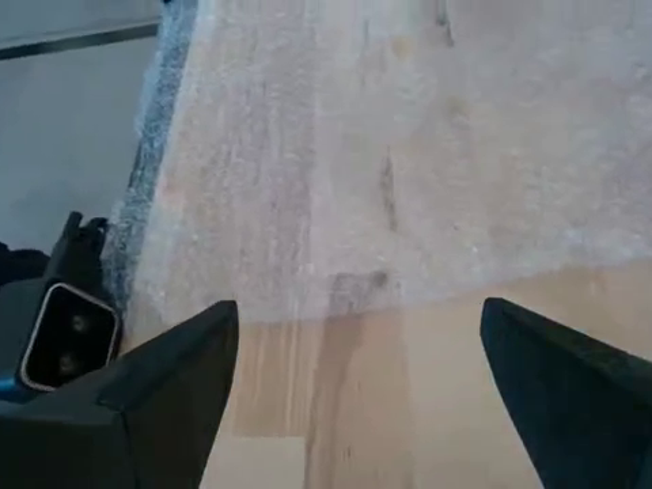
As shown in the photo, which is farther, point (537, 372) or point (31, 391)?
point (31, 391)

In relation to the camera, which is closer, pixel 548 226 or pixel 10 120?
pixel 548 226

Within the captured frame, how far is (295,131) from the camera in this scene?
27.4 cm

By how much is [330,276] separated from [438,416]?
8.1cm

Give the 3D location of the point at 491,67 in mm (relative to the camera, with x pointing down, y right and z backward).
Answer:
(-107, 100, -265)

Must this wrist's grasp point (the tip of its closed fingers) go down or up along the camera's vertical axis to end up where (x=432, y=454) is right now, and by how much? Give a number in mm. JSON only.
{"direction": "down", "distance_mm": 64}

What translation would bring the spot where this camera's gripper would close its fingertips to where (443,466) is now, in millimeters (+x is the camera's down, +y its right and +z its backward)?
(67, 35, -61)

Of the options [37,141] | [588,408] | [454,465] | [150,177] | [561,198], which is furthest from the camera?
[37,141]

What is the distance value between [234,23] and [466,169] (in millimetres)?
225

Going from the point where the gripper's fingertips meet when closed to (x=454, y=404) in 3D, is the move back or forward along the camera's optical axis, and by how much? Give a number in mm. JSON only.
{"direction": "forward", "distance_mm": 71}

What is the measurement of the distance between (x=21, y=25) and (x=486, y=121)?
2.317 m

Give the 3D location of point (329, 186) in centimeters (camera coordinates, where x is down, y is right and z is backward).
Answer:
(-3.2, 0.2, -24.7)

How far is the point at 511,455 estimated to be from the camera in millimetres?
167

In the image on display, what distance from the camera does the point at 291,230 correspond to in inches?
9.40

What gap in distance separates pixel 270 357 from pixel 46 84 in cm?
189.5

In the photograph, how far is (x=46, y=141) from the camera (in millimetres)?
1493

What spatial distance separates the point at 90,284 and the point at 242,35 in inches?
8.43

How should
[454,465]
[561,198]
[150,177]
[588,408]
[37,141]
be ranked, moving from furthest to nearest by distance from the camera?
[37,141], [150,177], [561,198], [454,465], [588,408]

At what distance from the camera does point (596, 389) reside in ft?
0.226

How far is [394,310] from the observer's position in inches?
8.07

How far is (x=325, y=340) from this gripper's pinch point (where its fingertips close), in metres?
0.100

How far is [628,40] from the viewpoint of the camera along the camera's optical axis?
0.253 m

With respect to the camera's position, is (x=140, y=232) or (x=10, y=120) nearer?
(x=140, y=232)

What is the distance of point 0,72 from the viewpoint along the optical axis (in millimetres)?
1766

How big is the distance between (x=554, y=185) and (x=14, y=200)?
159.8 centimetres

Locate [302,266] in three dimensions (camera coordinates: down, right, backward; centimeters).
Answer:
(1.1, -1.2, -22.7)

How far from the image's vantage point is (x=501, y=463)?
166mm
